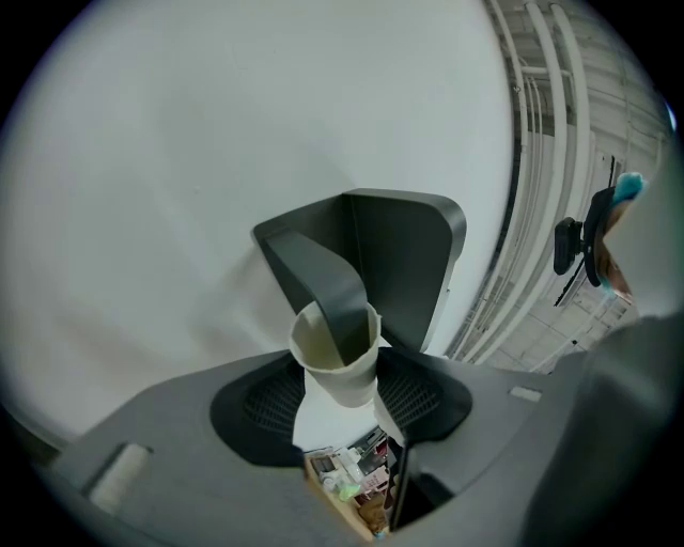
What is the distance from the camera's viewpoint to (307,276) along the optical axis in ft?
0.217

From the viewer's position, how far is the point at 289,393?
0.072 metres

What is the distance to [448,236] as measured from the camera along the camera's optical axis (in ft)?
0.236

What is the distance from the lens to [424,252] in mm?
90

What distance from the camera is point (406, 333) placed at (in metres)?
0.151

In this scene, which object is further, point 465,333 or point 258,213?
point 465,333

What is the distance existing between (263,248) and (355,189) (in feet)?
0.297

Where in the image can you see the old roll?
(336, 355)

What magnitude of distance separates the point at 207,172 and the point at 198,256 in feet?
0.179

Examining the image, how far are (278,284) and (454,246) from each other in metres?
0.129

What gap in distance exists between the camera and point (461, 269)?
50.7 cm

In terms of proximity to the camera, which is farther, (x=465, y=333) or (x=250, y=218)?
(x=465, y=333)

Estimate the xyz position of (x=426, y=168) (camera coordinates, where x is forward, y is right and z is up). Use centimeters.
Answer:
(17.7, 11.8, 14.0)

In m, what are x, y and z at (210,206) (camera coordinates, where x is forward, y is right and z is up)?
(0.081, -0.080, 0.042)

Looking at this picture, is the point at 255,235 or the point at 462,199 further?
the point at 462,199

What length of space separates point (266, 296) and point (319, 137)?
0.133 m

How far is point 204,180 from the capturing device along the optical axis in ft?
0.239

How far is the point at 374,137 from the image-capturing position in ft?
0.395
